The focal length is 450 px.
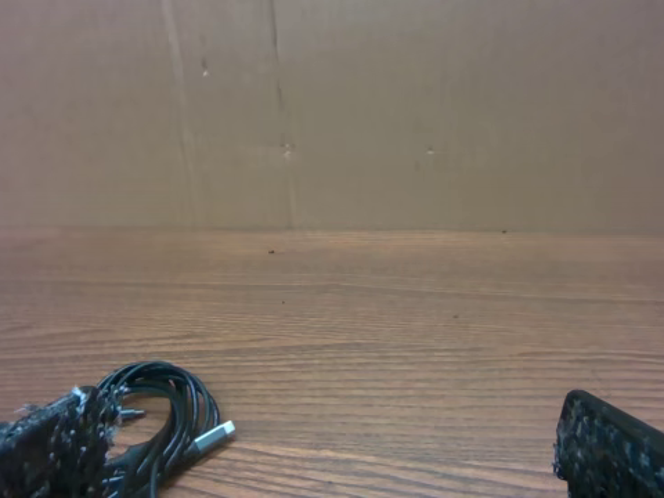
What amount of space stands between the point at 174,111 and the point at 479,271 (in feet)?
1.481

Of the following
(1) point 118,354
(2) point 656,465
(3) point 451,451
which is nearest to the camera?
(2) point 656,465

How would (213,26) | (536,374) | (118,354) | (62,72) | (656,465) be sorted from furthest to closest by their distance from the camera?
1. (62,72)
2. (213,26)
3. (118,354)
4. (536,374)
5. (656,465)

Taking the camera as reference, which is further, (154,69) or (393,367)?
(154,69)

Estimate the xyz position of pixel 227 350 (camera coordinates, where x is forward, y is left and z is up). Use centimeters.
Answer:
(41.2, 9.5, -9.3)

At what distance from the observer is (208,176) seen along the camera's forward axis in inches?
25.43

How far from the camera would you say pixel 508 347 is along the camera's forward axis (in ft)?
1.274

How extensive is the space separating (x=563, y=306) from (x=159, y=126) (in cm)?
55.5

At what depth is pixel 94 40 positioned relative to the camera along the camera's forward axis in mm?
595

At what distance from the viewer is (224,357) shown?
402 millimetres

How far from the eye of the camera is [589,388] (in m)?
0.340

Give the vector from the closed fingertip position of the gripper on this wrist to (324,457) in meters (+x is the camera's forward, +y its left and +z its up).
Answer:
(0.207, 0.007, -0.106)

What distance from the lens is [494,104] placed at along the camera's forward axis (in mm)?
548

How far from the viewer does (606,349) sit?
0.378 metres

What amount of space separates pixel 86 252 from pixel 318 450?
0.481 metres

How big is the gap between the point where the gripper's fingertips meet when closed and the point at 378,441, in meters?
0.238

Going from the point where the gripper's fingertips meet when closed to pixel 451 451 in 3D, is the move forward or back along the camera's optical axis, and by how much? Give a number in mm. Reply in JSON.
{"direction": "forward", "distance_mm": 203}

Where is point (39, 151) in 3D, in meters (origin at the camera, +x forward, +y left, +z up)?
(0.673, 0.435, 0.145)

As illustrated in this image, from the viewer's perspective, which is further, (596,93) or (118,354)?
(596,93)

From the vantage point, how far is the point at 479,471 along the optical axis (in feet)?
0.933

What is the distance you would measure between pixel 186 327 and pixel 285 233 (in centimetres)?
23.4

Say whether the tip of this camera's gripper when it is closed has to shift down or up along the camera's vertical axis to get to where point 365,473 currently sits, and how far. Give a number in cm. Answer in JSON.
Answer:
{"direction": "down", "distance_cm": 11.0}

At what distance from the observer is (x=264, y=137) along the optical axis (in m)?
0.611

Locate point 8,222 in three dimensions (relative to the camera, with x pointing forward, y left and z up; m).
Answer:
(0.731, 0.521, 0.044)

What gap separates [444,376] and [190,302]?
0.281m

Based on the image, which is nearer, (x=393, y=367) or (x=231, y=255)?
(x=393, y=367)

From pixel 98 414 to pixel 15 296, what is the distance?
0.546 metres
